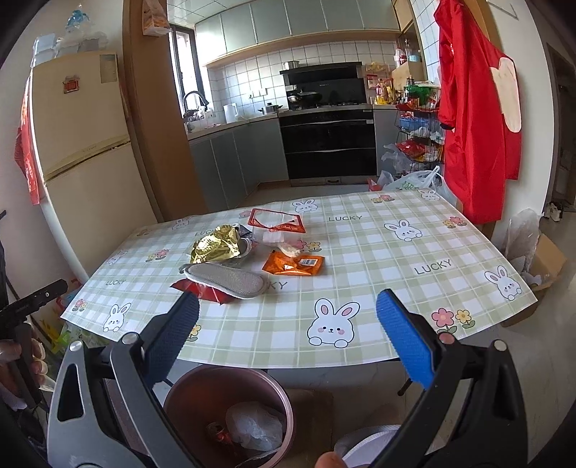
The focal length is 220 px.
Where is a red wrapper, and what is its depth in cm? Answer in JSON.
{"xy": [203, 291], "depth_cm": 39.8}
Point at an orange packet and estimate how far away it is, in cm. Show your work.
Position in the image: (295, 265)
Edge pixels: (265, 261), (321, 268)
Span in pixels = sqrt((321 - 265)^2 + (268 - 261)^2) = 56 px
Real span: about 12.1 cm
Distance from the camera = focal length * real span / span in pixels = 220 * 12.1 / 56 = 47.5 cm
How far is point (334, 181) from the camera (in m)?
2.200
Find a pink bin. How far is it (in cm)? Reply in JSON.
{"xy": [223, 389], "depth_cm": 40.0}
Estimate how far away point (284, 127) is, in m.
2.019
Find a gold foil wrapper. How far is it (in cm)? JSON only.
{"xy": [216, 246], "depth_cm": 47.2}
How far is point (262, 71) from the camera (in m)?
2.200
